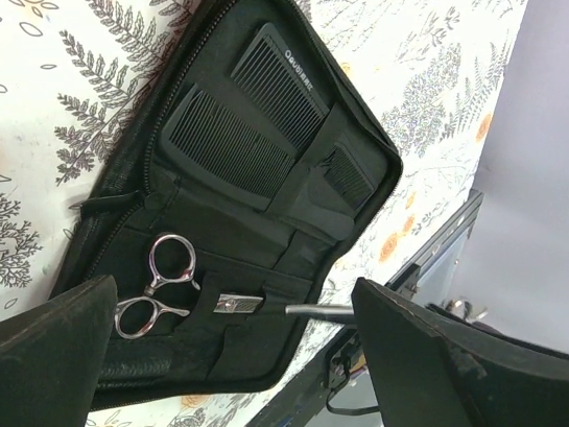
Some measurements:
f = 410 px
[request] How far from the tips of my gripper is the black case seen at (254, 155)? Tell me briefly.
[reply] About 78 mm straight-line.
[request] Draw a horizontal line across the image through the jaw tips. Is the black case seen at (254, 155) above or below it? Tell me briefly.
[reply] In the image, the black case seen at (254, 155) is above the jaw tips.
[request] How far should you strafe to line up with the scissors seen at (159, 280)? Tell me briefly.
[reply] My estimate is 37 mm left.
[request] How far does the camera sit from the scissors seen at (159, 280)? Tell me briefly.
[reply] The camera is 198 mm from the scissors seen at (159, 280).
